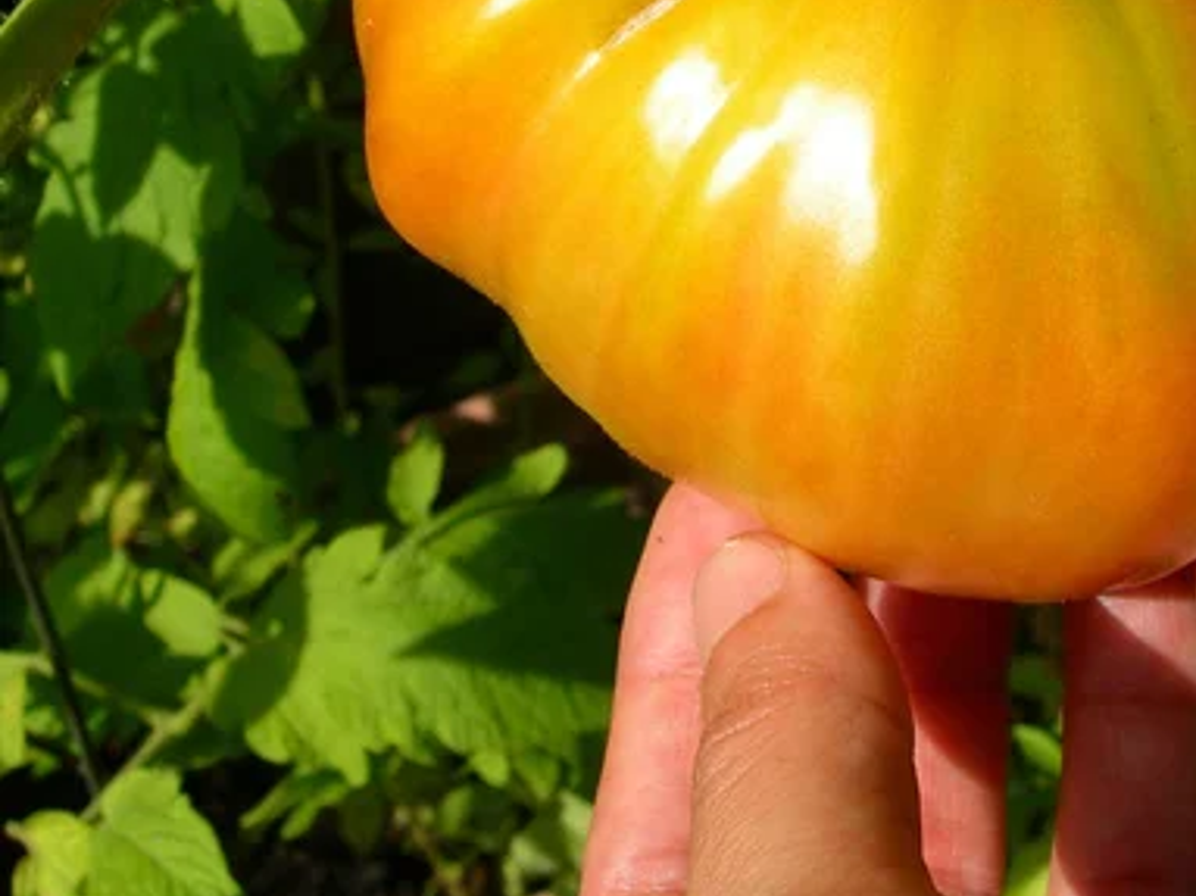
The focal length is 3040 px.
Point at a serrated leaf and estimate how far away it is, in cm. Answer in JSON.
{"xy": [441, 641], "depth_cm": 39.6}
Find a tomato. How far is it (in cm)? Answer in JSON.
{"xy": [910, 79], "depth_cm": 27.5}
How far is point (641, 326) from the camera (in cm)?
28.6
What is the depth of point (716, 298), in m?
0.282
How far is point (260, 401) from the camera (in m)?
0.401
